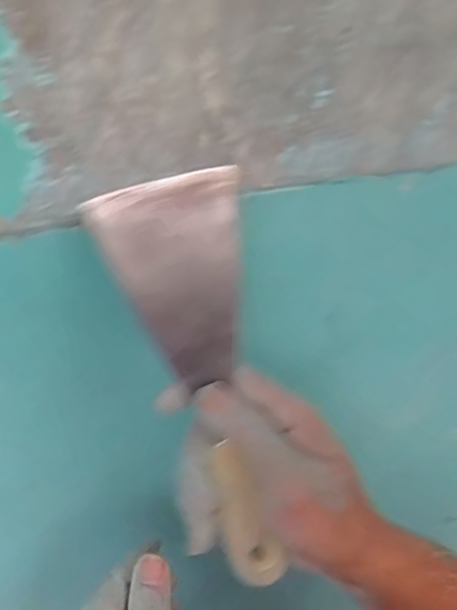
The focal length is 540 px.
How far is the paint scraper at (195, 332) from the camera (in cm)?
26.1
